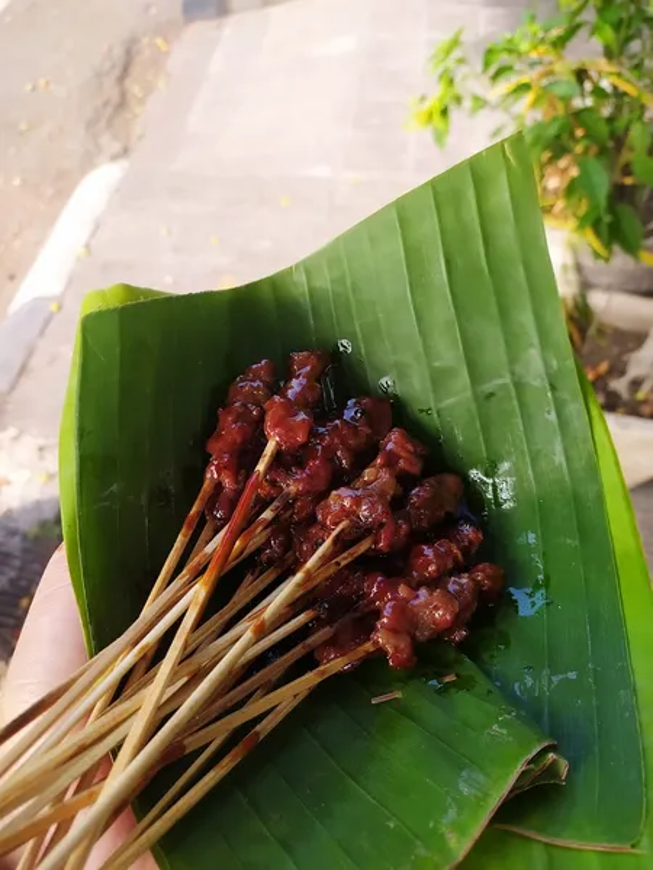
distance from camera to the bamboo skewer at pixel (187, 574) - 306 mm.
